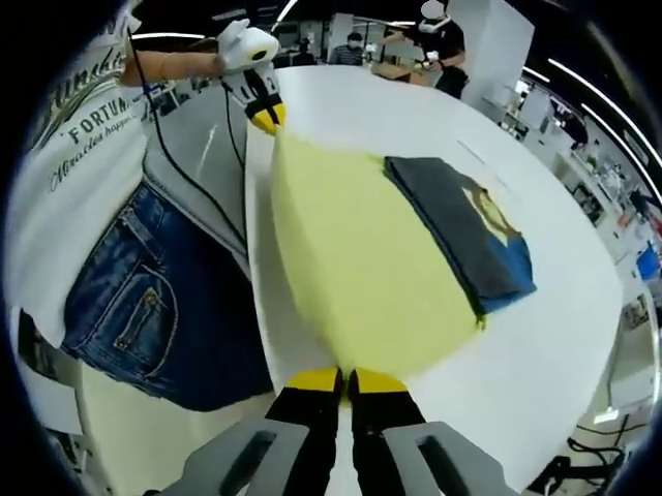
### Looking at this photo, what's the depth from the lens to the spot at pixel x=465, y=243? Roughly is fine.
The spot at pixel x=465, y=243 sits 27 centimeters from the camera.

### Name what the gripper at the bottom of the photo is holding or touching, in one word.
Fabric

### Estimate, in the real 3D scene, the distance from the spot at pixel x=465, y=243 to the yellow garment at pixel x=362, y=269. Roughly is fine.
A string stretched from the spot at pixel x=465, y=243 to the yellow garment at pixel x=362, y=269 would measure 16 centimeters.

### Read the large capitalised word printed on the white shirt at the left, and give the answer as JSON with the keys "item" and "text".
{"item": "white shirt", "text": "FORTUN"}

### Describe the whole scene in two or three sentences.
A yellow piece of fabric is stretched over a white table between the gripper in the foreground and another white, black and yellow gripper near the top left. A dark grey and blue folded cloth item lies on the table beside it. A person in a white shirt and jeans stands at the left, and other people and cluttered workspaces are visible in the background.

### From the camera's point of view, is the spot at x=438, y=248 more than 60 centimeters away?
No.

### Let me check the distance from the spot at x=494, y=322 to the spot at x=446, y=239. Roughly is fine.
As the crow flies, the spot at x=494, y=322 to the spot at x=446, y=239 is 13 centimeters.

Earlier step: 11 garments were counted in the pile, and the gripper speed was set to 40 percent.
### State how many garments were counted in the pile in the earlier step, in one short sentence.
11 garments were counted in the pile.

